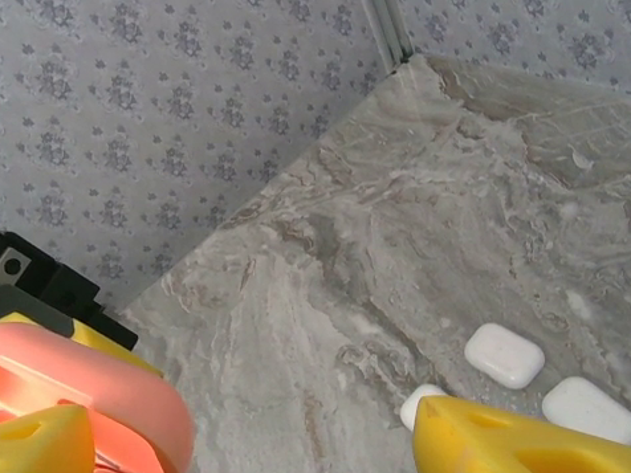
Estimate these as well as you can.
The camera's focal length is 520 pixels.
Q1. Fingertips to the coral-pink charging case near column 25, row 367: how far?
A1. 4.1 cm

